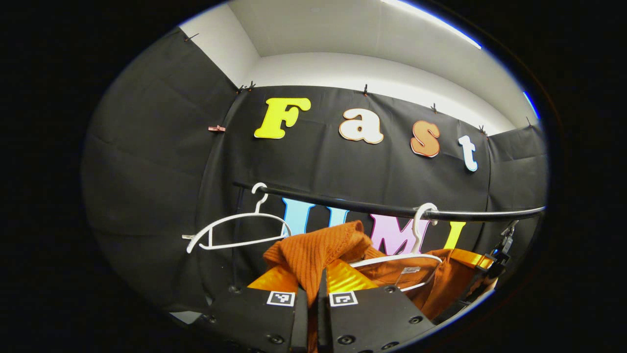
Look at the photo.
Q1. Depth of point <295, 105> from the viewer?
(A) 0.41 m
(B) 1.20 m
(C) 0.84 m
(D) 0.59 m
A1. (C)

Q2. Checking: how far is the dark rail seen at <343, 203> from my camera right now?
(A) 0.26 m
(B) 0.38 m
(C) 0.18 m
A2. (A)

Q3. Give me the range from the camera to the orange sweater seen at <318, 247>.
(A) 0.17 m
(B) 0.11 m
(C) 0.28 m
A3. (B)

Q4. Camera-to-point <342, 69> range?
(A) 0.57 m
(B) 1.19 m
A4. (B)

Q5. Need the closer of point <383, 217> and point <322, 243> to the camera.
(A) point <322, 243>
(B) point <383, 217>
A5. (A)

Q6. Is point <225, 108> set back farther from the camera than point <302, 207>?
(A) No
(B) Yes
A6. (B)

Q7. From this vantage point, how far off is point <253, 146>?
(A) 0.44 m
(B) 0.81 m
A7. (B)

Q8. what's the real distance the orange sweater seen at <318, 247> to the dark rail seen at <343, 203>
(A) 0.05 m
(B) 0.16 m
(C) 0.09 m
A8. (B)

